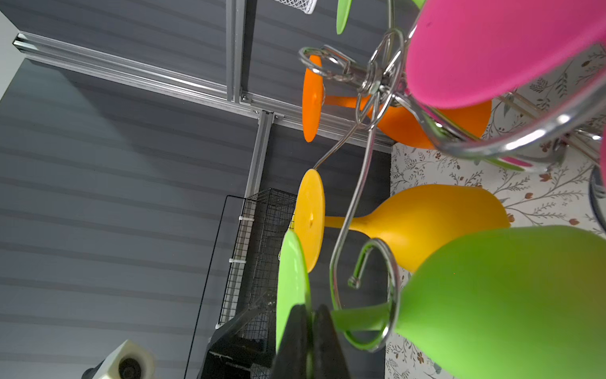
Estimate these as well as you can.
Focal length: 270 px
sensor-to-point at <316, 109> distance:
218 mm
dist the point at <69, 204> to the point at <48, 206>:
36 mm
nearest pick (the point at <396, 247>, the point at <50, 339>):
the point at <396, 247>
distance from camera to the point at <46, 347>:
534 mm
the point at <292, 279> distance to camera:
116 mm
the point at <69, 204> depth:
580 mm
